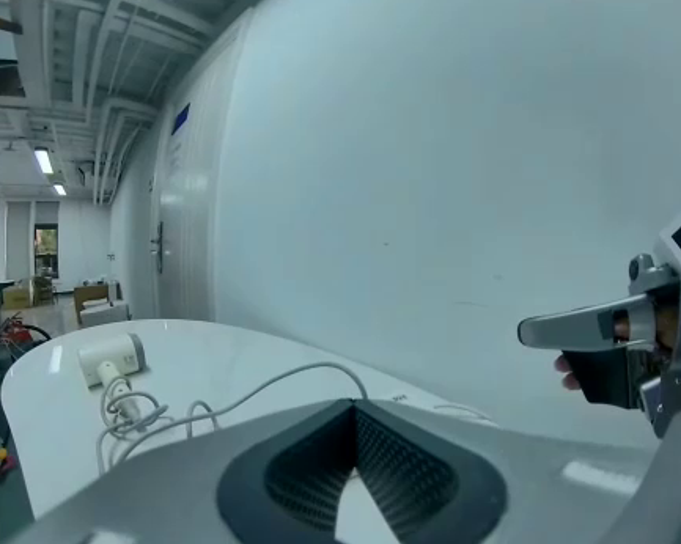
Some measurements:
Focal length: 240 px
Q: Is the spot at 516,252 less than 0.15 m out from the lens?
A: No
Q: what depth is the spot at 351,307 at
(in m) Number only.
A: 0.483
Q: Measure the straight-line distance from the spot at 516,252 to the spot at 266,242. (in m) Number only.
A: 0.575
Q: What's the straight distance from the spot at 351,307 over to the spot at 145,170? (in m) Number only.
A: 2.308
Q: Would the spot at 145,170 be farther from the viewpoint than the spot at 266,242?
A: Yes
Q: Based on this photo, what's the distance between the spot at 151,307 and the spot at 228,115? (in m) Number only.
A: 1.572
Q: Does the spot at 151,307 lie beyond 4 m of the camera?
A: No
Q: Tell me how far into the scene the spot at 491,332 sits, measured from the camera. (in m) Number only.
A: 0.328
